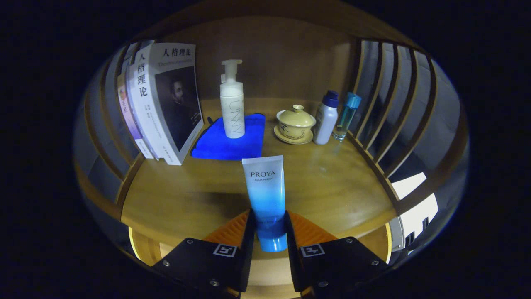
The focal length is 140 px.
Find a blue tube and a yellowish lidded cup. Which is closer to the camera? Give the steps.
Blue tube: pixel (266, 199), depth: about 11.9 cm
Yellowish lidded cup: pixel (295, 122), depth: about 24.9 cm
Compare the depths: 11.9 < 24.9
Closer: blue tube
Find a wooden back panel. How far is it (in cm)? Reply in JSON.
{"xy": [286, 58], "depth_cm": 23.3}
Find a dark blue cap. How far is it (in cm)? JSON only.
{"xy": [331, 99], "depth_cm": 22.2}
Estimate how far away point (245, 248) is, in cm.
7.2
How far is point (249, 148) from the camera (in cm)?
24.7
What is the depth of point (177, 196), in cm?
17.3
